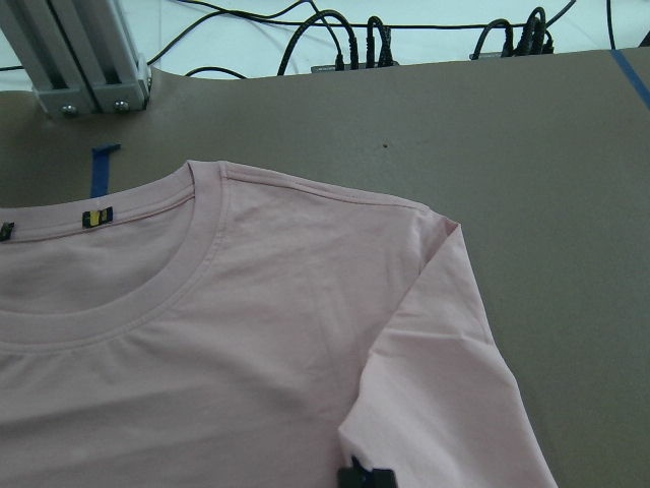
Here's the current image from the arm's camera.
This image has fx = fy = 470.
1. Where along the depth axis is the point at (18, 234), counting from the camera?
27.1cm
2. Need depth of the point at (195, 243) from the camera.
27.5cm
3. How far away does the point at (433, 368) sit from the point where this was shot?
24.4cm
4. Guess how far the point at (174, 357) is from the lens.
24.0cm
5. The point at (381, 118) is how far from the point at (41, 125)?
23.1cm
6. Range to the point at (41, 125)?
31.3cm
